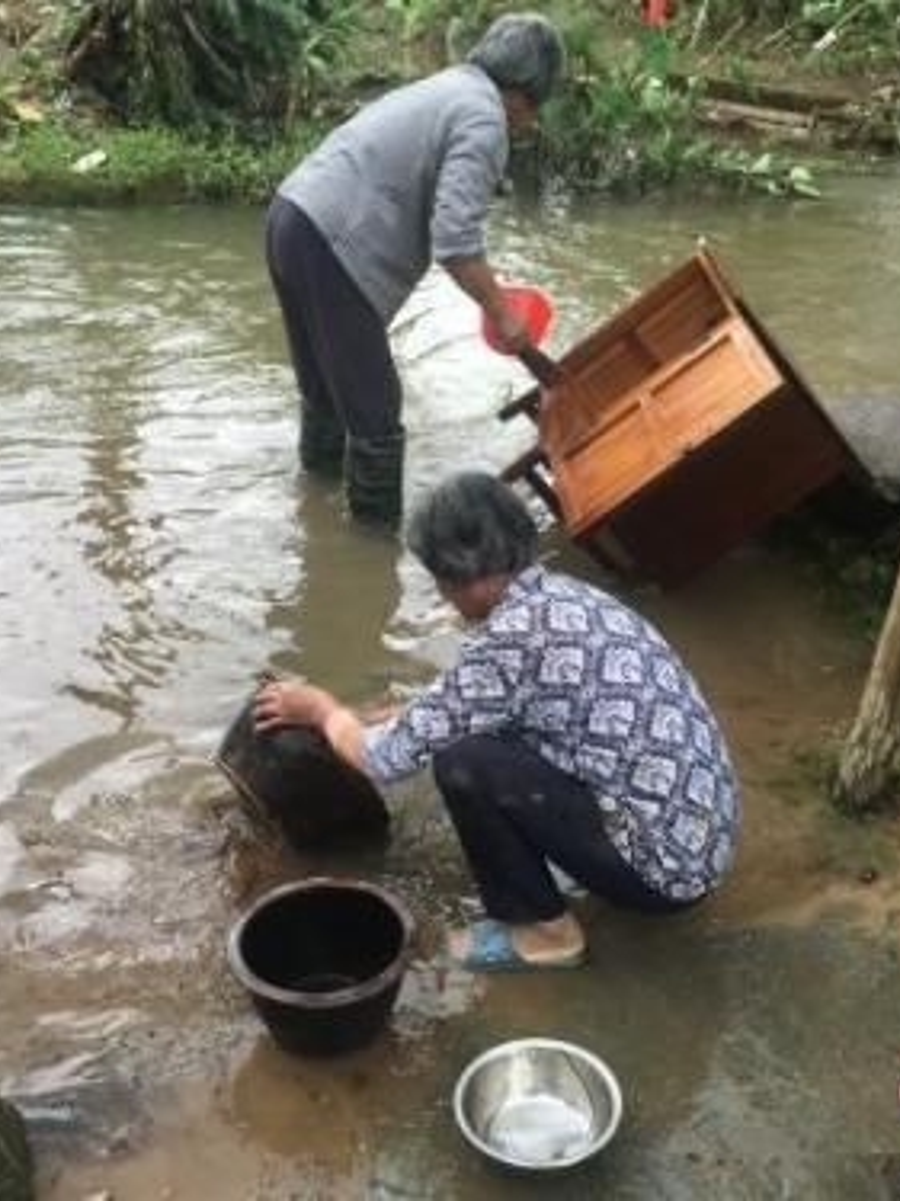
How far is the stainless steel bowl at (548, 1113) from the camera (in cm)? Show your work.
Endpoints: (451, 1104), (625, 1104)
Physical span ≈ 37.9 cm
Span in the image = 625 - 451 = 174 px
Focal length ≈ 1500 px
Distance = focal length * physical span / span in the image = 1500 * 37.9 / 174 = 326.7 cm
